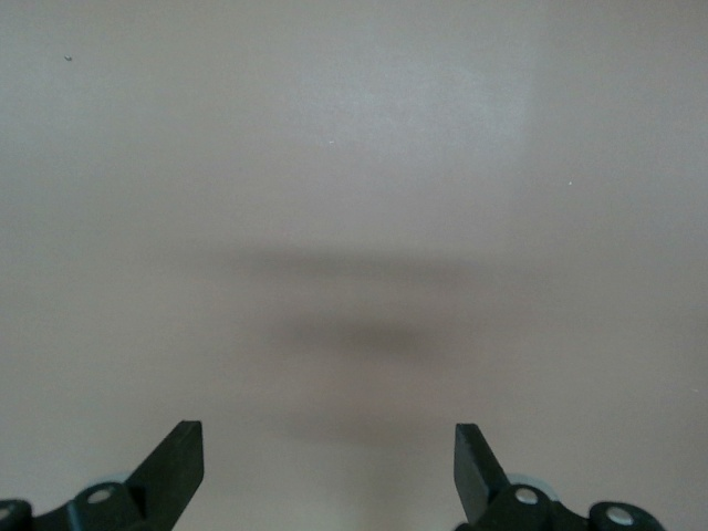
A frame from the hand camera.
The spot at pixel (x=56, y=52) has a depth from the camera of 47.9 centimeters.
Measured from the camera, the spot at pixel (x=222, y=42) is 46.7 centimeters away.
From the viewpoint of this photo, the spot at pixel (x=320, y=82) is 47.0 centimeters away.
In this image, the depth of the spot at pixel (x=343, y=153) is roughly 48.5 centimeters.
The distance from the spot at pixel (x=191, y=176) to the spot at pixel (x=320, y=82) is 18.4 centimeters.
